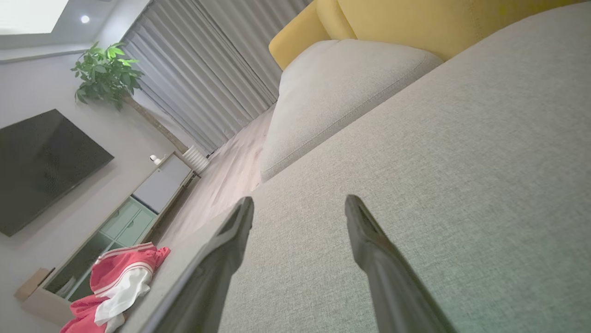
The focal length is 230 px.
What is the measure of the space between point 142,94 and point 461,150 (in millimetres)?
4366

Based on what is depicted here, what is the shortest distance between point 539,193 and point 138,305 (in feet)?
1.934

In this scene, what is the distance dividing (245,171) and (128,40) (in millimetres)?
3104

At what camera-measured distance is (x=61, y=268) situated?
157.5 centimetres

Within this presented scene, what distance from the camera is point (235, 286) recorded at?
267 millimetres

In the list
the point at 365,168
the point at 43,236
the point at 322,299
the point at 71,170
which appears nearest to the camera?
the point at 322,299

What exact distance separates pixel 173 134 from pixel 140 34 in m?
1.519

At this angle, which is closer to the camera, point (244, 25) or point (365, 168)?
point (365, 168)

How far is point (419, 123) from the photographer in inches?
10.50

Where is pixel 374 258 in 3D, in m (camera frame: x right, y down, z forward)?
(0.025, 0.024, 0.074)

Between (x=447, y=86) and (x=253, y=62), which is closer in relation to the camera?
(x=447, y=86)

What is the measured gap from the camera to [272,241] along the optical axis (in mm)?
281

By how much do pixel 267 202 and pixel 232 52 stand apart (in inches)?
143.71

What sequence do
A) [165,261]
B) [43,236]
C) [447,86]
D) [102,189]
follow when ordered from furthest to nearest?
[102,189] → [43,236] → [165,261] → [447,86]

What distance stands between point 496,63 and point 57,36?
4.262 m

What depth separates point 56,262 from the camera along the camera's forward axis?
5.688 ft

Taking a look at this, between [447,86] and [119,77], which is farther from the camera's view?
[119,77]

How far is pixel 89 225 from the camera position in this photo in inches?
81.24

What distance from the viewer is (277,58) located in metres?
2.659

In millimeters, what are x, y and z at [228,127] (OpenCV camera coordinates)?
(-1169, -994, 3937)

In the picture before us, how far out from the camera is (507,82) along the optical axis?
0.226 m

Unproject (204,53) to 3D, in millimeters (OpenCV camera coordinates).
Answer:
(-1347, -1944, 3325)

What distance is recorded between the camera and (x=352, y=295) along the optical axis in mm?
175
